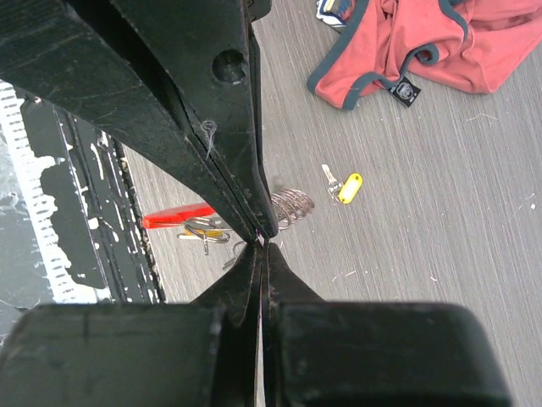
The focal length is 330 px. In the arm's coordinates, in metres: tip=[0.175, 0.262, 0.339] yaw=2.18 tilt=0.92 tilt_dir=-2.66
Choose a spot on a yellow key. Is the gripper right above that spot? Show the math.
Yellow key: at (350, 187)
Where the gripper would land: (227, 228)
Gap right in the picture ≈ 0.178 m
Gap up in the picture ≈ 0.059 m
Picture right, in the arm's axes = (cos(yaw), sin(yaw)) = (cos(2.18), sin(2.18)) = (-0.572, 0.820)
Picture up, in the arm's axes = (-sin(yaw), cos(yaw)) = (-0.820, -0.572)
Move = gap right × picture right + gap up × picture up = 0.178 × (-0.572, 0.820) + 0.059 × (-0.820, -0.572) = (-0.150, 0.112) m
New position = tip + move = (0.175, 0.262) + (-0.150, 0.112) = (0.025, 0.374) m
Length of the move = √((-0.150)² + 0.112²) = 0.187 m
Lined up (within 0.02 m)? 0.187 ≥ 0.02, so no
